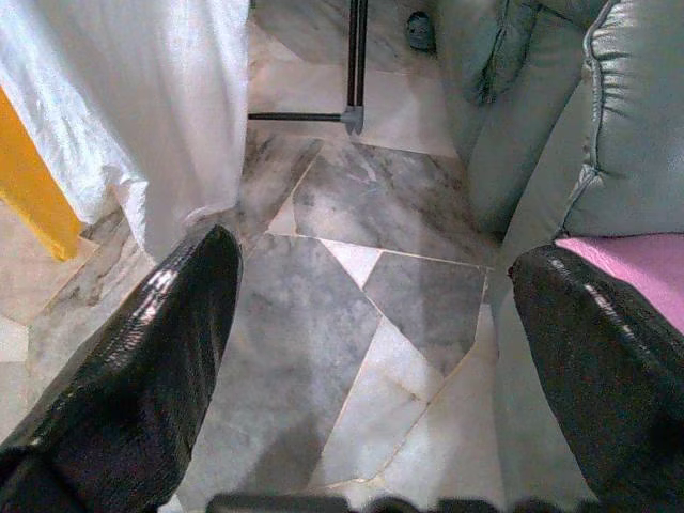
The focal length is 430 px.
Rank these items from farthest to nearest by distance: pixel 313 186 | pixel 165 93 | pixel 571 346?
pixel 313 186, pixel 165 93, pixel 571 346

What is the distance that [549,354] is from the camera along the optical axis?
0.291 ft

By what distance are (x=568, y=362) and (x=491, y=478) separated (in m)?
0.762

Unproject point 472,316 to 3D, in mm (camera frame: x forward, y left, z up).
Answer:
(859, -259, -125)

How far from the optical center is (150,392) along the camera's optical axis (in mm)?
62

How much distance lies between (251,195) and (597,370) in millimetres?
985

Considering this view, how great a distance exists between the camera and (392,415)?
77.0cm

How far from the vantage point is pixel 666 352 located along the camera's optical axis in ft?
0.207

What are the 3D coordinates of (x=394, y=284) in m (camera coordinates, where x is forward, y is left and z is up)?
(0.893, -0.108, -0.064)

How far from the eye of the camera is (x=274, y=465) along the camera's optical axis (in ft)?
2.378

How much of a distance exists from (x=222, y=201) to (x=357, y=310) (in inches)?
14.45

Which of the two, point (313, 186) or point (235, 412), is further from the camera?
point (313, 186)

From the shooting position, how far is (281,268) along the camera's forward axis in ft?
2.985

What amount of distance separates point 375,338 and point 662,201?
0.544 metres

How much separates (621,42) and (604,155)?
10.8cm

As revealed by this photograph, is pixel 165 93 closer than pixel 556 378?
No

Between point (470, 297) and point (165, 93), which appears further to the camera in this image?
point (470, 297)

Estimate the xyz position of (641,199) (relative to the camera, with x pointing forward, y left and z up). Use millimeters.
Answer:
(392, -272, 49)

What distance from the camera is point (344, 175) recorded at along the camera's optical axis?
1042mm

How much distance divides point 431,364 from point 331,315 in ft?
0.691

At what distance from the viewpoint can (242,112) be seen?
78.3cm

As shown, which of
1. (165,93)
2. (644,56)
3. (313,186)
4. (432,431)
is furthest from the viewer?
(313,186)

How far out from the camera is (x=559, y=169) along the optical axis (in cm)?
52.2
